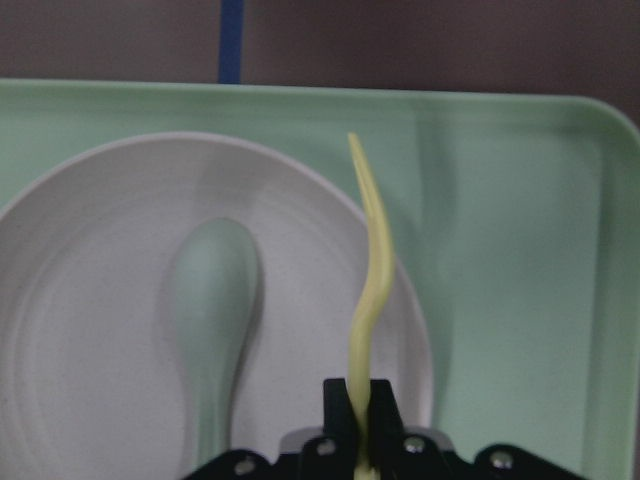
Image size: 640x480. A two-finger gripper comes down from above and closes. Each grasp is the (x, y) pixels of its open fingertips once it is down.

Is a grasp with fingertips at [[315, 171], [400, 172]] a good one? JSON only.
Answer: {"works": true}

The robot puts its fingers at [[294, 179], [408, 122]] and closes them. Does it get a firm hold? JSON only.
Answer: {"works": false, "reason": "blocked"}

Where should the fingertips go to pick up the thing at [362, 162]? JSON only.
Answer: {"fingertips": [[357, 119], [358, 206]]}

